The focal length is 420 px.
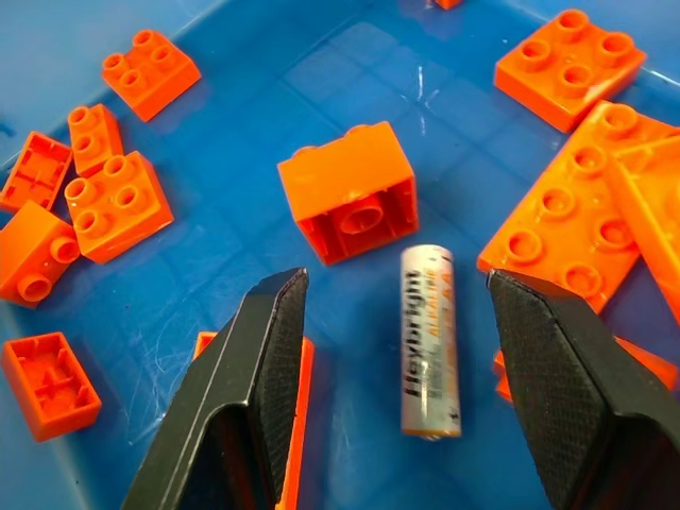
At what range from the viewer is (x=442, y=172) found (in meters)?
0.139

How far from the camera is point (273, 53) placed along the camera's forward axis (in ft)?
0.602

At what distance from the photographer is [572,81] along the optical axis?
133 mm

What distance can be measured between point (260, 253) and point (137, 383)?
0.057 metres

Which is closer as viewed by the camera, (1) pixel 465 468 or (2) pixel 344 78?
(1) pixel 465 468

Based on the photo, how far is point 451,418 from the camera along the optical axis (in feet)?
0.328

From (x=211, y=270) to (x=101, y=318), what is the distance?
0.142ft

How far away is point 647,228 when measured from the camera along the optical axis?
0.312 feet

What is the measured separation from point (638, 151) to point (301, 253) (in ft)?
0.315

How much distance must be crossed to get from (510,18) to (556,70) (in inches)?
1.59

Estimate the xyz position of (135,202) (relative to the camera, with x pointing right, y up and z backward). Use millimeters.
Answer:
(-70, 18, -148)

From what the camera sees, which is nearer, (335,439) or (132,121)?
(335,439)

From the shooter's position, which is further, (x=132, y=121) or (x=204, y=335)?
(x=132, y=121)

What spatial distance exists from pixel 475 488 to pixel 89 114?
7.71 inches

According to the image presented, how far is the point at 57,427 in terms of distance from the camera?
0.119 m

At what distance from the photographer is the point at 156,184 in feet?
0.523

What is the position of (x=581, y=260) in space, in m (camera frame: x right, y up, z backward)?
(0.062, -0.002, -0.105)

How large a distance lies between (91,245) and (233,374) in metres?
0.111

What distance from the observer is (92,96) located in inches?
7.64

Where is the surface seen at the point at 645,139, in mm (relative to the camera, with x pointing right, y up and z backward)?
(86, 32, -115)

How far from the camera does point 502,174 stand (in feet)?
0.440
